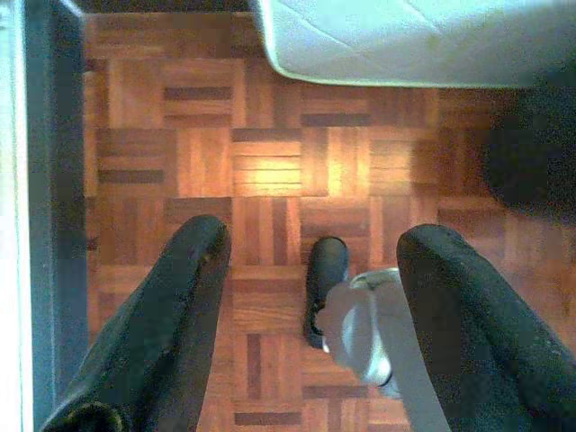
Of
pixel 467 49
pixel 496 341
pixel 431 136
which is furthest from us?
pixel 431 136

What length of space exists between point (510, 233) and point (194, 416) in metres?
0.723

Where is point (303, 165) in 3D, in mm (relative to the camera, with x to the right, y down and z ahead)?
(30, -91, 660)

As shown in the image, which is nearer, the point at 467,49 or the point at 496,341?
the point at 496,341

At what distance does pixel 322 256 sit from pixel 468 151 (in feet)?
1.069

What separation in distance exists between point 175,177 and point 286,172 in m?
0.202

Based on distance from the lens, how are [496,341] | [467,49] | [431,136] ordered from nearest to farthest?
[496,341] < [467,49] < [431,136]

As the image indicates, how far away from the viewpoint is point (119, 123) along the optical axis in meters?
0.667

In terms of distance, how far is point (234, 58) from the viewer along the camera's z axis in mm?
655

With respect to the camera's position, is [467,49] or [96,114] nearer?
[467,49]

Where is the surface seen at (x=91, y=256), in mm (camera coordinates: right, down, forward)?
(-361, 77, 671)

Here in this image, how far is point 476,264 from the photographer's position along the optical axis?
7.7 centimetres

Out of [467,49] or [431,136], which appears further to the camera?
[431,136]

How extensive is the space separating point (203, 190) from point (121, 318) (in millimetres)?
619

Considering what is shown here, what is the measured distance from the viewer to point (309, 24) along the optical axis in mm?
435

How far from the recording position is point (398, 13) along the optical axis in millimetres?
408

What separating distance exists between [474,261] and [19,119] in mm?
649

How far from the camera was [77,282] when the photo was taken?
64.8 centimetres

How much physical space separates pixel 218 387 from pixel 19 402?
308mm

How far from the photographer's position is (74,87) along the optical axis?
0.642 meters

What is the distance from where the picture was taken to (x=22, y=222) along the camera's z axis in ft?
1.852

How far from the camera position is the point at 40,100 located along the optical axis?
574 mm

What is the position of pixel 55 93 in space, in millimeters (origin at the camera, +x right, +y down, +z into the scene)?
(-383, -202, 602)
